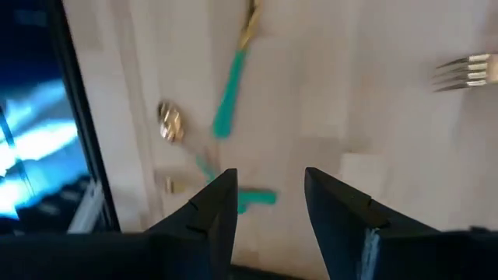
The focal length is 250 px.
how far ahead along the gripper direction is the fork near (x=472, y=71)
The fork near (x=472, y=71) is 12.1 cm ahead.
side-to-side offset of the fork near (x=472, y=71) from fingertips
17.6 cm to the right, more or less.
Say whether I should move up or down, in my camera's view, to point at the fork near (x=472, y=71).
Shift up, then it points at the fork near (x=472, y=71).
